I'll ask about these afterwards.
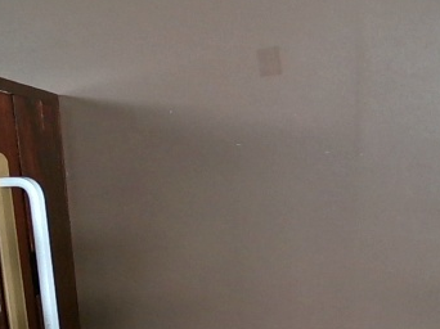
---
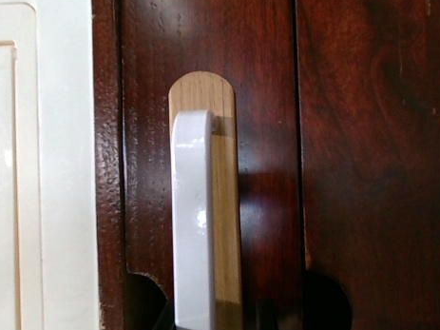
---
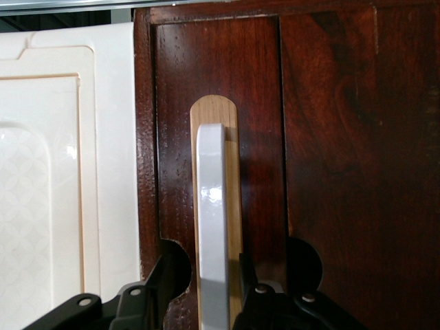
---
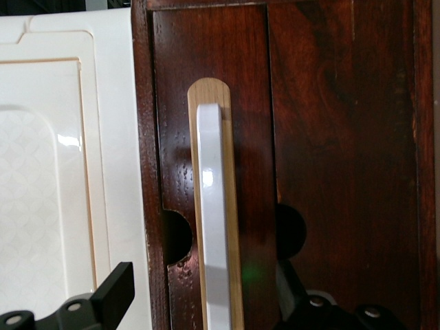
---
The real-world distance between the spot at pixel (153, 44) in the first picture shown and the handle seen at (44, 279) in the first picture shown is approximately 27.2cm.
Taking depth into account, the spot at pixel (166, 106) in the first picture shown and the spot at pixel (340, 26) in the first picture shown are 19.9cm apart.
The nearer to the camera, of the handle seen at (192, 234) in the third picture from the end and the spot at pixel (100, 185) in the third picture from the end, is the handle seen at (192, 234) in the third picture from the end.
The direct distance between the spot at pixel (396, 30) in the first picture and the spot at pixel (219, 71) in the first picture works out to 18.8cm.
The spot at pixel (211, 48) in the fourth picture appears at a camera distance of 18.0cm.
